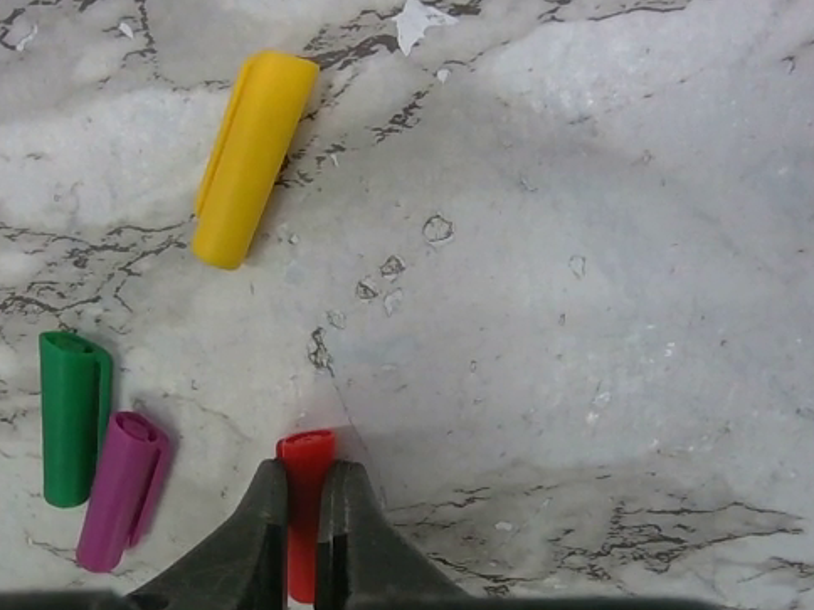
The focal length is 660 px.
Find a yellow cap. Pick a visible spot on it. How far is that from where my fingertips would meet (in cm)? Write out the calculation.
Where the fingertips would meet: at (314, 474), depth ≈ 14.9 cm
Yellow cap: at (276, 79), depth ≈ 11.8 cm
Ahead = object depth - fingertip depth = 11.8 - 14.9 = -3.1 cm
Right of the fingertips ≈ -0.5 cm
Down from the fingertips ≈ -7.4 cm
Total distance = √(ahead² + right² + down²) = √((-3.1)² + (-0.5)² + (-7.4)²) = 8.0 cm
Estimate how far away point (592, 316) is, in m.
0.133
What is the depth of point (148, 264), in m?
0.144
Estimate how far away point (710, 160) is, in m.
0.121
